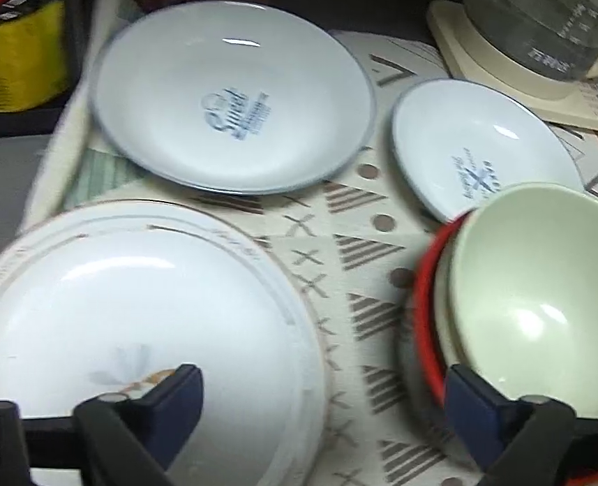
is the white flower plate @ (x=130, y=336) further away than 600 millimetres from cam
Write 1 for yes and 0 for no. 0
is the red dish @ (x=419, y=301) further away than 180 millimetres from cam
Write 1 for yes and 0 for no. 1
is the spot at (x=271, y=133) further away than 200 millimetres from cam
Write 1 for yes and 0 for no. 1
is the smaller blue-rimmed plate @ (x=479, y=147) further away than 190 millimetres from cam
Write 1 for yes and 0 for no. 1
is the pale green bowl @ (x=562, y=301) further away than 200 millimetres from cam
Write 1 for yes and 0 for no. 1
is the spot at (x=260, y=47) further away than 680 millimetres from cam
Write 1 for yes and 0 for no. 0
